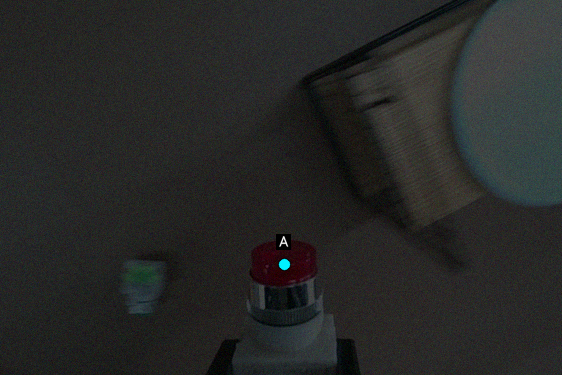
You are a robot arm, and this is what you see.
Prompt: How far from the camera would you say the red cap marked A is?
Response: Close to 13.6 centimeters.

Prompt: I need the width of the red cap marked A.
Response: That'd be about 2.3 centimeters.

